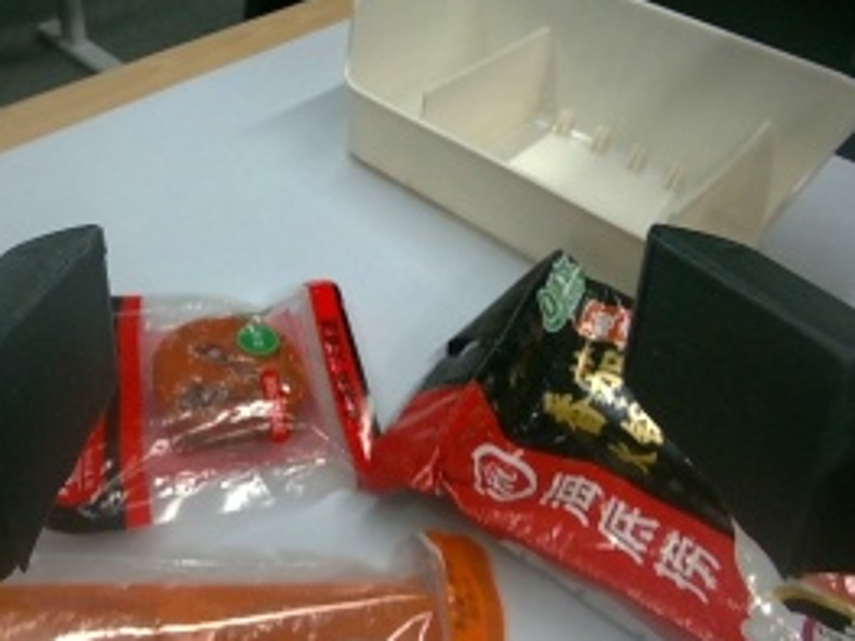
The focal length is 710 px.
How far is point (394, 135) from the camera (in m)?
0.38
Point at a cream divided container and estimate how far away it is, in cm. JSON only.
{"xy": [583, 118], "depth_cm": 43.5}
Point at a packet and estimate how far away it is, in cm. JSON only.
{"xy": [238, 408], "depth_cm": 26.3}
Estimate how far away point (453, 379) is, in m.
0.28
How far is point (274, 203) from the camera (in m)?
0.39
